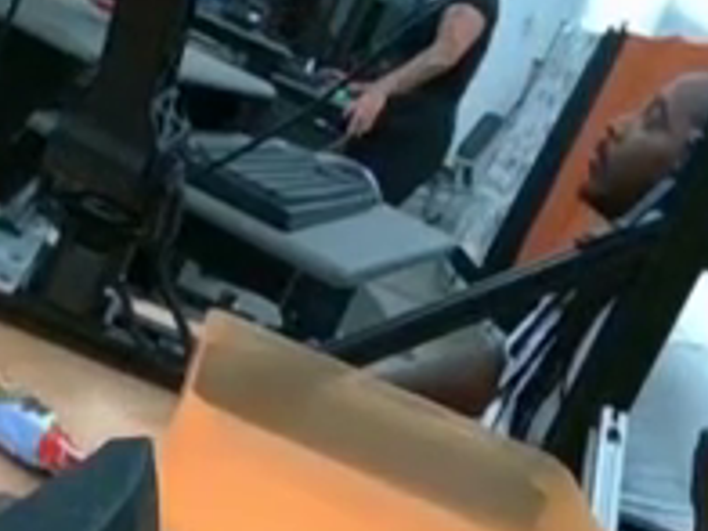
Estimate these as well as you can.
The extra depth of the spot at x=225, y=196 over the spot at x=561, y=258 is 12.9 inches.
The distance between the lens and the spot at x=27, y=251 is 32.0 inches.
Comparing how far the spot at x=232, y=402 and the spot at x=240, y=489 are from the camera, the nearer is the spot at x=240, y=489.
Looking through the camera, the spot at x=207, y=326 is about 28.6 inches away.
